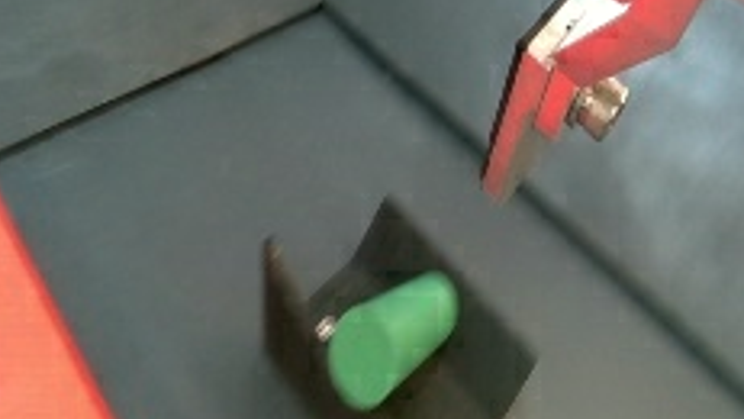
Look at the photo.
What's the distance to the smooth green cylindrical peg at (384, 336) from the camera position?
That's 0.219m.

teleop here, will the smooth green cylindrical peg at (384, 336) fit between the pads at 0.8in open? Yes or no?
no

